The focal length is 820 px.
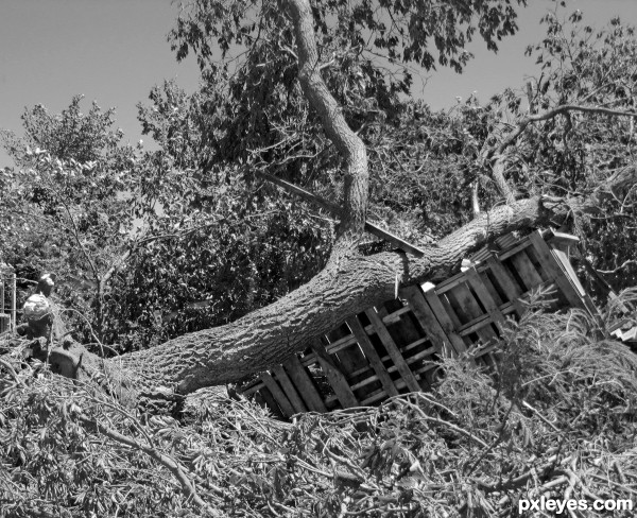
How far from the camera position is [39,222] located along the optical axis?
384 inches

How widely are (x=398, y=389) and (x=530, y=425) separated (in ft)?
10.2

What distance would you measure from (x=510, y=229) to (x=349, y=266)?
149cm

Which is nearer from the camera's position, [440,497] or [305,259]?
[440,497]

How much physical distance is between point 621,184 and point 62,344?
4705mm

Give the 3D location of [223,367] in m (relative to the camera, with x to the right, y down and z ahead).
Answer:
(-0.70, 0.80, 6.03)

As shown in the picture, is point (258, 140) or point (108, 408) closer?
point (108, 408)

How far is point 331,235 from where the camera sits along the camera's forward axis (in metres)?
8.57

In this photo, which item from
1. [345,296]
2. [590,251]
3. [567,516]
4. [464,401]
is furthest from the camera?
[590,251]

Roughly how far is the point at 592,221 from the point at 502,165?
1.16 m

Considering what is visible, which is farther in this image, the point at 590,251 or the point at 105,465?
the point at 590,251

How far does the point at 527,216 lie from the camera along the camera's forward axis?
688 cm

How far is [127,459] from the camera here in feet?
13.0

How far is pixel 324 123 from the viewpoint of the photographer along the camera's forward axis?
24.6ft

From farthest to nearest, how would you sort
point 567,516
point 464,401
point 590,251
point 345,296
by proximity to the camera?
point 590,251 > point 345,296 > point 464,401 > point 567,516

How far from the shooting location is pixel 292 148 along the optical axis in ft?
26.0

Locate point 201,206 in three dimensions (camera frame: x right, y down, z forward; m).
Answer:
(-1.30, -0.58, 9.13)

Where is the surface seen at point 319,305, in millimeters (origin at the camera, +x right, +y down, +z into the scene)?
(4, 339, 6035)

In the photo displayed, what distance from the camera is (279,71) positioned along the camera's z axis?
26.9 ft

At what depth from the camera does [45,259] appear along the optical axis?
11.2 metres

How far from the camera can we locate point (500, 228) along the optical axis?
22.3ft

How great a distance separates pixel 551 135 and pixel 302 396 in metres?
4.22

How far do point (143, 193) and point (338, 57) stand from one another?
2.91m
